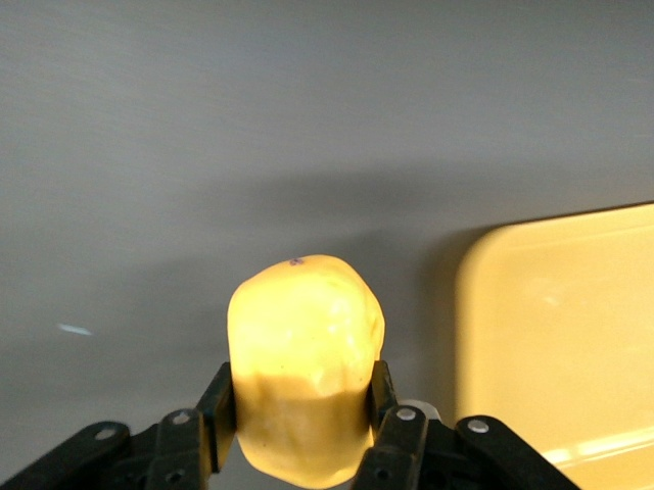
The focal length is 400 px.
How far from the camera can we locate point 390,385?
13.8 centimetres

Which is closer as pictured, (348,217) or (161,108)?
(161,108)

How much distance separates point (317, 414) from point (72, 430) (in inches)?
8.41

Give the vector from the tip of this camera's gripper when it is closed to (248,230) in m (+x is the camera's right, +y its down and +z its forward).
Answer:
(-0.040, -0.074, 0.080)

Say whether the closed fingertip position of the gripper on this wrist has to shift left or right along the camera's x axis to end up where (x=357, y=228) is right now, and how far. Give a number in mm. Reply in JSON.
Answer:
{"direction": "right", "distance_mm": 28}

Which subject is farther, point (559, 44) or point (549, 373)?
point (549, 373)

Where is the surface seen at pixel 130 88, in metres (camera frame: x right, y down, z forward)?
(-0.108, -0.087, 0.212)

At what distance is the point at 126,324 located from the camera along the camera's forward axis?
24.6cm

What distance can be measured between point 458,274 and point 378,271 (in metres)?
0.058

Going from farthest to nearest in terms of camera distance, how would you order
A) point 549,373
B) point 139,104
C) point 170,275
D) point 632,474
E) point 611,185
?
point 632,474 → point 549,373 → point 611,185 → point 170,275 → point 139,104

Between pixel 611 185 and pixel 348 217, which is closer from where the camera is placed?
pixel 348 217

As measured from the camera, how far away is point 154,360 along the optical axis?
0.839 feet

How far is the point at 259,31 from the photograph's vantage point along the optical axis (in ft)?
0.710

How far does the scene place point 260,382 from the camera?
13.8 centimetres

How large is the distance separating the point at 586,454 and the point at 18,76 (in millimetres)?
492

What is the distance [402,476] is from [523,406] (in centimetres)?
28.1

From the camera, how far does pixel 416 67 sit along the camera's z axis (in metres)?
0.237

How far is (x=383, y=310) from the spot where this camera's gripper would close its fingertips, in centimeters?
12.2

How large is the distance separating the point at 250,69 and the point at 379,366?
17.4 cm

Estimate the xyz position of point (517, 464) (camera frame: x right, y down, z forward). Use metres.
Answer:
(0.044, 0.050, 0.092)

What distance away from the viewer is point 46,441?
10.13 inches

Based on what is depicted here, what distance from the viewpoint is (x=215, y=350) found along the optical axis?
0.857 ft

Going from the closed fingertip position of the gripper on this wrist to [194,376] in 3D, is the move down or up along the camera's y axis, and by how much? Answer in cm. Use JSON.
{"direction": "down", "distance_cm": 2.3}

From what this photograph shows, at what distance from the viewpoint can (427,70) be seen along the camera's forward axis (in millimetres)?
238

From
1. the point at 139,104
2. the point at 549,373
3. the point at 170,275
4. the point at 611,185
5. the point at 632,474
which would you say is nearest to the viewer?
the point at 139,104

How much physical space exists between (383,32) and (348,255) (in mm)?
135

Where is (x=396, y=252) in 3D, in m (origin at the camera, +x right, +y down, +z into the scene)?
(0.045, 0.002, 0.265)
